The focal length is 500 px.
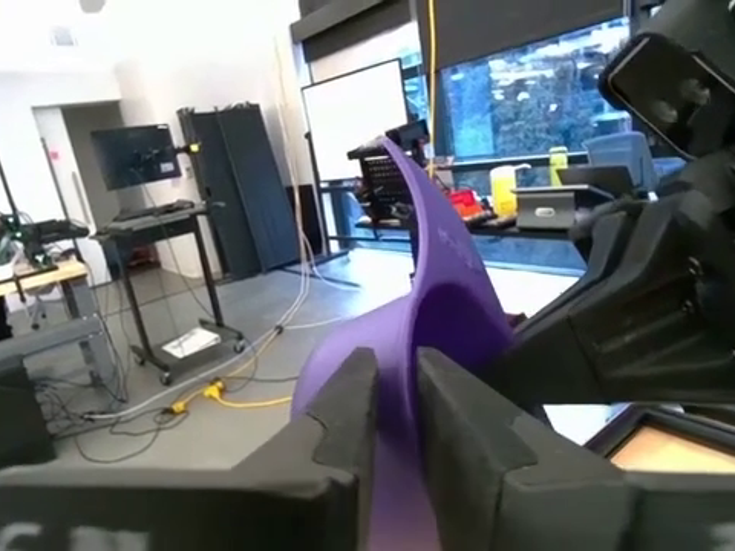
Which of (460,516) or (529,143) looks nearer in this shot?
(460,516)

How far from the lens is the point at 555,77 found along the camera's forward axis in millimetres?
3015

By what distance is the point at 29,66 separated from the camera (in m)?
3.984

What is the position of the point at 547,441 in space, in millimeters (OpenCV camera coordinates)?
(23, 22, 66)

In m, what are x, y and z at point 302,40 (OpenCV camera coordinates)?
(-0.521, -1.866, 3.920)

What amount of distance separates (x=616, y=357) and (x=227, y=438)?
2196mm

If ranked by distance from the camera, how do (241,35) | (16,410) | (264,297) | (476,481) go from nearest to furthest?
(476,481), (16,410), (264,297), (241,35)

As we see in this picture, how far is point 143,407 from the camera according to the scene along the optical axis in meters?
2.387

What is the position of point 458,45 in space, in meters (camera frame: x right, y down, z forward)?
(0.572, -1.456, 3.163)

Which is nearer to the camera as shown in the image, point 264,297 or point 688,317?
point 688,317

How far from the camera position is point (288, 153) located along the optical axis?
413.8 cm

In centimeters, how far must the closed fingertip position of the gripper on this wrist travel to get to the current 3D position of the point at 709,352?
7.8

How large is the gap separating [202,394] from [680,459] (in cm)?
235.2

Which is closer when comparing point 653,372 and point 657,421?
point 653,372

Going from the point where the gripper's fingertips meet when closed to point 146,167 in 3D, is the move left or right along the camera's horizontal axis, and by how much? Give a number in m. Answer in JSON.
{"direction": "left", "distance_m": 1.214}

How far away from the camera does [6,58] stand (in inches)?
154.63

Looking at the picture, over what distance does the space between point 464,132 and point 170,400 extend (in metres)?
2.499

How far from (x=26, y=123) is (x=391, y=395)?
5.019 m

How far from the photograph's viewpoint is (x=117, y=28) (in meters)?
4.035

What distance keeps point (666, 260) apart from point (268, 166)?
13.753 feet

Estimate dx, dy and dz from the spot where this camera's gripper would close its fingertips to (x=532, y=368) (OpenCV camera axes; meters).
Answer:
(0.037, 0.004, 0.020)

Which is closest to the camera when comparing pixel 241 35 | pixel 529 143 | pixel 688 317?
pixel 688 317

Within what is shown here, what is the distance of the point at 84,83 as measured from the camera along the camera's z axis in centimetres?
409.5

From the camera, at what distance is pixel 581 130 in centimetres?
301.4

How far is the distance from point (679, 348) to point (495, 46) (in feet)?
10.894

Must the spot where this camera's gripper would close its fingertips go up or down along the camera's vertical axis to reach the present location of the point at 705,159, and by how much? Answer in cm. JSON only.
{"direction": "up", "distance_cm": 5.6}

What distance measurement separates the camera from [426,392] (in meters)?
0.092
